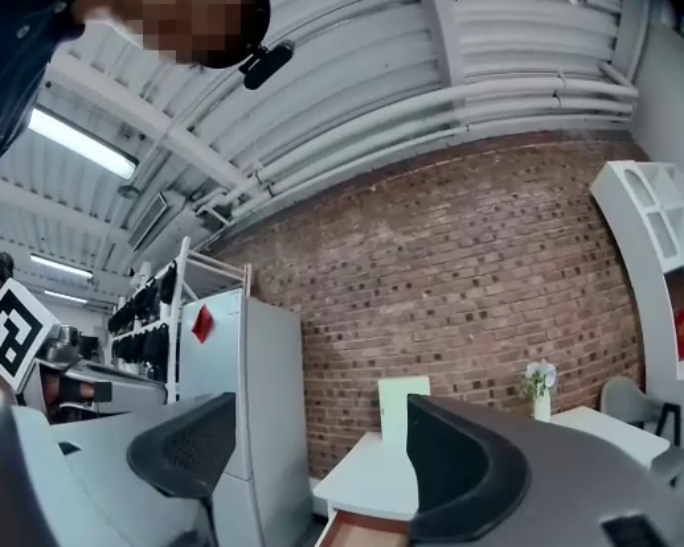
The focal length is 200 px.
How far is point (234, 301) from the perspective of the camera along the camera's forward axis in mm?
793

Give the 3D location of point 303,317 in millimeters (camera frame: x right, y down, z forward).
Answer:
(-264, 305, 1335)

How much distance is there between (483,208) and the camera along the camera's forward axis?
42.63 inches

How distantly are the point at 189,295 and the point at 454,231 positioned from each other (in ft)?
5.504

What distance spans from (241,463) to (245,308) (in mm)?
678

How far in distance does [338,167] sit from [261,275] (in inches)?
41.72

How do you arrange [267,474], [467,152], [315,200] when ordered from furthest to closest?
1. [315,200]
2. [467,152]
3. [267,474]

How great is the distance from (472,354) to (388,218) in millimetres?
949

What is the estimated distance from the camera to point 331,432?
3.284 ft

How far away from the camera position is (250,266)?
1.593 metres

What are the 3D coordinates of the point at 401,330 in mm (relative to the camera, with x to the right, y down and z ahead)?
(334, 313, 1064)

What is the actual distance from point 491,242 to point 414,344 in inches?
28.34

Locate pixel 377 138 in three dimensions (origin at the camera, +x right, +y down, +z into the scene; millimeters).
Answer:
(249, -905, 1224)

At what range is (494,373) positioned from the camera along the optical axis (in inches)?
31.86

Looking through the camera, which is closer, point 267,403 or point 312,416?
point 267,403

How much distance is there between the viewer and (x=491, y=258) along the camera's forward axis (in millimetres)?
988

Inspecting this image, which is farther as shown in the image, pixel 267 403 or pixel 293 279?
pixel 293 279

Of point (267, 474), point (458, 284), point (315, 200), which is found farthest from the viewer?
point (315, 200)

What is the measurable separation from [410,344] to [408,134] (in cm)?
130.9

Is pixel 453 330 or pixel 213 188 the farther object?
pixel 213 188

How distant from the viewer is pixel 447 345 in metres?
0.947

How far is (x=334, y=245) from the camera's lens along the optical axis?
1.416 meters

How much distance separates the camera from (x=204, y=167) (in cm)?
133.1
